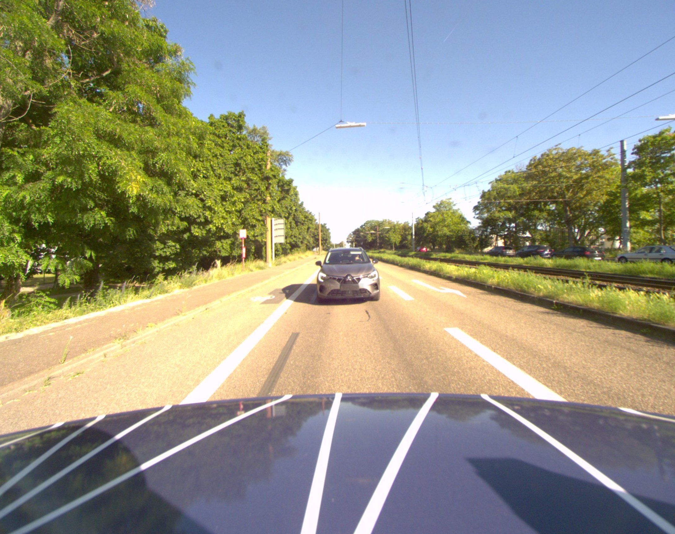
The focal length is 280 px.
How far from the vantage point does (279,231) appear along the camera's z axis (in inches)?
1194

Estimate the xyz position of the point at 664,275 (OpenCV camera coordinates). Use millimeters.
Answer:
(13339, 306, 11526)

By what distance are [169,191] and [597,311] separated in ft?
34.6

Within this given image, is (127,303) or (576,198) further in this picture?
(576,198)

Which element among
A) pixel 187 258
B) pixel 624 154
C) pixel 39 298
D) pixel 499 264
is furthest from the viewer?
pixel 624 154

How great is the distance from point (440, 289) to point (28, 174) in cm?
1173

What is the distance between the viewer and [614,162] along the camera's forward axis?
89.2ft

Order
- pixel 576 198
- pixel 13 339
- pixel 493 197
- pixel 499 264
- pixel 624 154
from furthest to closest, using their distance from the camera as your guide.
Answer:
pixel 493 197 > pixel 576 198 > pixel 624 154 > pixel 499 264 > pixel 13 339

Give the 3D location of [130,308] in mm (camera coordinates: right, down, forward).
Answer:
(-6252, 1237, 8696)

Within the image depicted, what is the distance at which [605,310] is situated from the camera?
218 inches

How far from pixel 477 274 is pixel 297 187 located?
40552 millimetres

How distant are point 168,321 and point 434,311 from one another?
6.53 m

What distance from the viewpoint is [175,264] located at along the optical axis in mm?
13290

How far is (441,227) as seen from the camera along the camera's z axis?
67182mm

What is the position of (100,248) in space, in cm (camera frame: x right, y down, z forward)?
(-779, -62, 936)

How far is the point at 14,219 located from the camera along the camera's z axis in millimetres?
6057

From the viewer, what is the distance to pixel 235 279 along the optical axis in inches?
645

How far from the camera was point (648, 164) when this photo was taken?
23330 mm

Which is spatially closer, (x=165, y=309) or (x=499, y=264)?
(x=165, y=309)

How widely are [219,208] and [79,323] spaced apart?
754 centimetres

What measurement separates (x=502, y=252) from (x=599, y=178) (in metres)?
13.1

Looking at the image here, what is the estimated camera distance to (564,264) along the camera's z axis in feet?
54.8

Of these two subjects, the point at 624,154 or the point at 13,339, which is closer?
the point at 13,339
